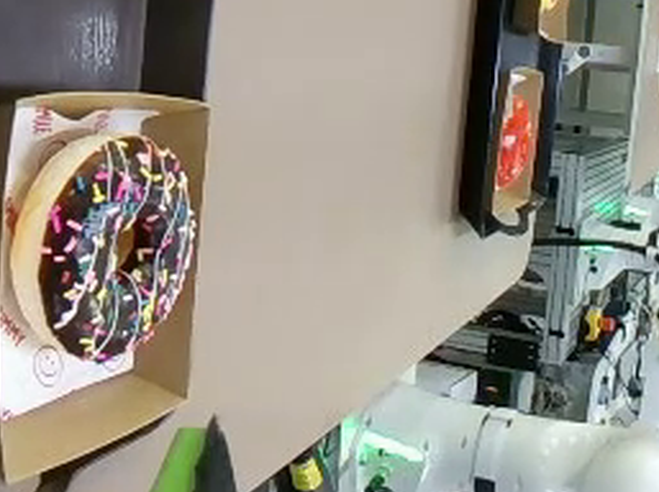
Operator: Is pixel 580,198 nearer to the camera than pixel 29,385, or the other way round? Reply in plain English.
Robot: In the comparison between pixel 29,385 and pixel 580,198, the closer to the camera is pixel 29,385.
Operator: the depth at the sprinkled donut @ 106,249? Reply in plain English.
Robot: Along the camera's viewing axis, the sprinkled donut @ 106,249 is 359 mm out.
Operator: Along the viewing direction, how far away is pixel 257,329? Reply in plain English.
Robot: The range from the camera to pixel 257,329 is 569 mm.
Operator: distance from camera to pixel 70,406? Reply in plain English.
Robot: Seen from the camera, pixel 70,406 lies at a depth of 393 mm.
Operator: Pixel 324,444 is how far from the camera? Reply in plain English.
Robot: The z-distance from the camera to pixel 324,444 is 1005 mm.
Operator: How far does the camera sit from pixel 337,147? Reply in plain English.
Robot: Judging by eye, pixel 337,147 is 631 mm from the camera.
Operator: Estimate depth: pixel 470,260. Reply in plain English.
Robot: Looking through the camera, pixel 470,260 is about 959 mm away.
